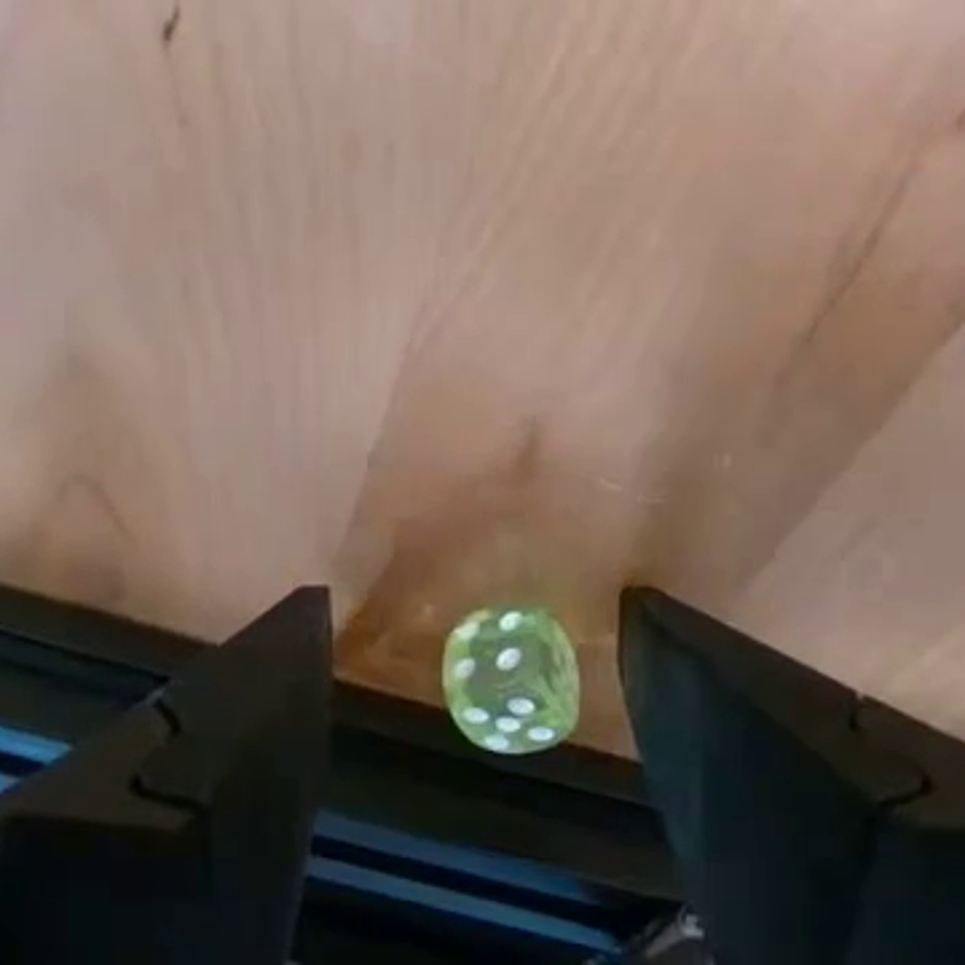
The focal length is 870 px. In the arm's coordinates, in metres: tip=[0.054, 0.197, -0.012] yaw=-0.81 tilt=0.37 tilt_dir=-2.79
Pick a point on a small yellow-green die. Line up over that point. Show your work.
Small yellow-green die: pixel (507, 679)
Going straight down, the gripper lands at: (490, 624)
Gap right in the picture ≈ 0.003 m
Gap up in the picture ≈ -0.003 m
Picture right, in the arm's axes = (cos(yaw), sin(yaw)) = (cos(-0.81), sin(-0.81)) = (0.689, -0.724)
Picture up, in the arm's axes = (-sin(yaw), cos(yaw)) = (0.724, 0.689)
Move = gap right × picture right + gap up × picture up = 0.003 × (0.689, -0.724) + (-0.003) × (0.724, 0.689) = (0.000, -0.004) m
Target = tip + move = (0.054, 0.197) + (0.000, -0.004) = (0.054, 0.193) m
Distance to move = √(0.000² + (-0.004)²) = 0.004 m
Lined up to begin with (within 0.02 m)? 0.004 < 0.02, so yes
